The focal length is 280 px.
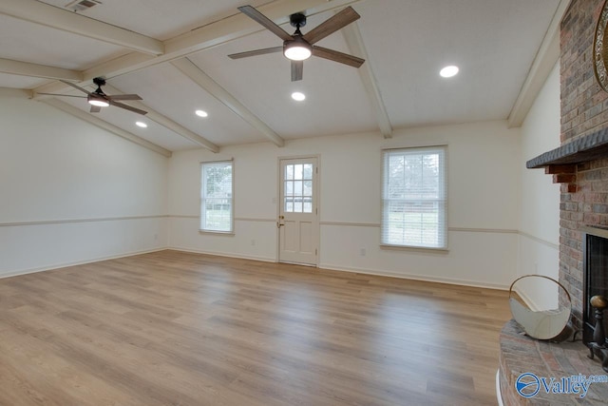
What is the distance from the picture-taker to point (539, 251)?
3.09 meters

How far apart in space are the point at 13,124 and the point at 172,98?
273 centimetres

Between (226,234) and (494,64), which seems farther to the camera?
(226,234)

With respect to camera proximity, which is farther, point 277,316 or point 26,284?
point 26,284

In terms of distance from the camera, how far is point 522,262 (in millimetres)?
3711

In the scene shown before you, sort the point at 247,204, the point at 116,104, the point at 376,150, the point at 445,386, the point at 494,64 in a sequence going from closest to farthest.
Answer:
the point at 445,386, the point at 494,64, the point at 116,104, the point at 376,150, the point at 247,204

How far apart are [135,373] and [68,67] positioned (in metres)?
4.07

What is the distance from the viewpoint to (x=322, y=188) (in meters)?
5.24

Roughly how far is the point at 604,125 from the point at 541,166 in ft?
1.45

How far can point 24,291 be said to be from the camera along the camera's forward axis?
12.4 feet

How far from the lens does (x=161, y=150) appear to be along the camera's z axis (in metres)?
6.88

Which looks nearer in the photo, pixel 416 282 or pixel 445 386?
pixel 445 386

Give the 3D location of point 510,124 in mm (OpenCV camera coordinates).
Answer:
(2917, -1113, 3885)

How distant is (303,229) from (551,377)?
13.9 ft

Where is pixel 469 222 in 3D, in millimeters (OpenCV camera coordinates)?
(2518, 289, 4180)

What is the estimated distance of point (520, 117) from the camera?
3.71 meters

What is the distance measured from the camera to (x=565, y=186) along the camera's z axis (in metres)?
2.04

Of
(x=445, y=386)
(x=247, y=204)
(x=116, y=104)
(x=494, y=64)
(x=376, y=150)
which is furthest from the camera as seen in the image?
(x=247, y=204)

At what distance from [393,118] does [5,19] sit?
15.0 ft

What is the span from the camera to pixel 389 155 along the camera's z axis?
4.68 meters

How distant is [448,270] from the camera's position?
429cm

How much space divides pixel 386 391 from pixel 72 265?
6030 millimetres

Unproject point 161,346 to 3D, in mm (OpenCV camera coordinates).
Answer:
(-1243, 1247, 2393)
